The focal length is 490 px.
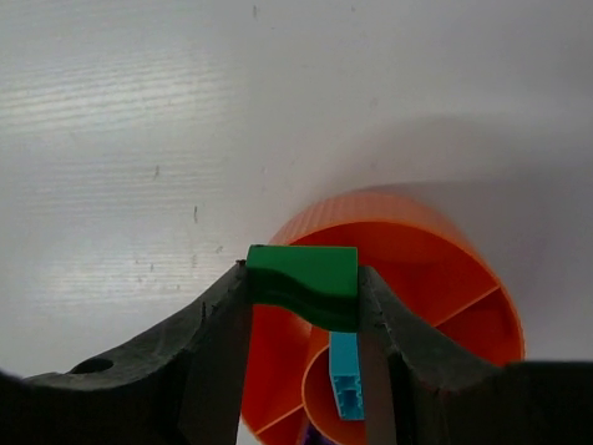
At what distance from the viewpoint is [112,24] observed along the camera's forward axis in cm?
29.9

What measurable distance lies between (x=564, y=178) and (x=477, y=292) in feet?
0.394

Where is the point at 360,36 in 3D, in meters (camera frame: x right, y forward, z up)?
(0.038, 0.284, 0.109)

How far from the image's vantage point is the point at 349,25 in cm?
28.3

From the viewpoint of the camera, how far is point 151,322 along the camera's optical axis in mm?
353

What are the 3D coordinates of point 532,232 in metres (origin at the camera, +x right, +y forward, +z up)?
(0.150, 0.303, -0.006)

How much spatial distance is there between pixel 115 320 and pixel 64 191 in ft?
0.319

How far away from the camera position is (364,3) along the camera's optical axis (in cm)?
27.9

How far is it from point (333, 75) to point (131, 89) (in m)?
0.126

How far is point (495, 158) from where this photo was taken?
0.294m

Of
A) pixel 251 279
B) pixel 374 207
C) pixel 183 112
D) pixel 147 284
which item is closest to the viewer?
pixel 251 279

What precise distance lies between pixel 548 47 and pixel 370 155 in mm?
120

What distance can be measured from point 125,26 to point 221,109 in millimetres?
75

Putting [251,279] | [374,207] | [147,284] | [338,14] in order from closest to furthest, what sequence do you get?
[251,279], [374,207], [338,14], [147,284]

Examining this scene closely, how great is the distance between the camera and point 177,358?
81mm

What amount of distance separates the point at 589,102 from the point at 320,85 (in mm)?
160

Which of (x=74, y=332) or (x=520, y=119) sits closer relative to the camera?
(x=520, y=119)

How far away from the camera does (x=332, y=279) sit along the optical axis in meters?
0.144

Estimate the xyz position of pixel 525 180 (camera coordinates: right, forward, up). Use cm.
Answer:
(14.1, 29.5, 2.6)

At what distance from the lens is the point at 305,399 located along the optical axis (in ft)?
0.721

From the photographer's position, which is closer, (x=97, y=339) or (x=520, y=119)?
(x=520, y=119)

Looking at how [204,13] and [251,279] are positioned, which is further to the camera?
[204,13]

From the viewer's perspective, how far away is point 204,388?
8.9 cm
